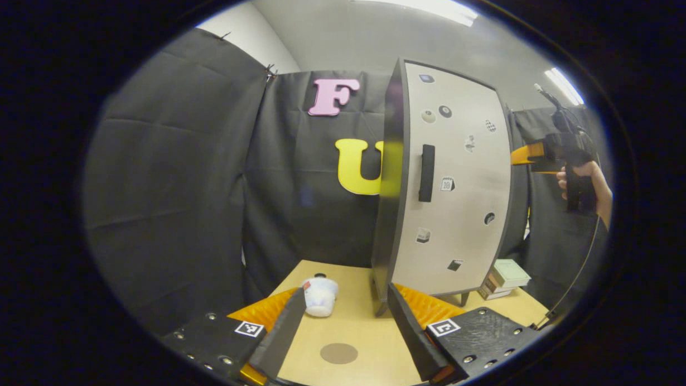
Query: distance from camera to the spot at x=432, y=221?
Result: That's 38.8 centimetres.
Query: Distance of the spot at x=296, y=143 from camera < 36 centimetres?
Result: No.
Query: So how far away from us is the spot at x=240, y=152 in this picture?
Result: It's roughly 86.1 centimetres from the lens.
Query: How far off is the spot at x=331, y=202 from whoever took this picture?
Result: I'd estimate 88.7 centimetres.
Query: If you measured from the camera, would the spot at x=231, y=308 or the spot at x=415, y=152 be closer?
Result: The spot at x=415, y=152 is nearer.
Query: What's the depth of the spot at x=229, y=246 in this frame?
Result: Close to 77.9 centimetres.
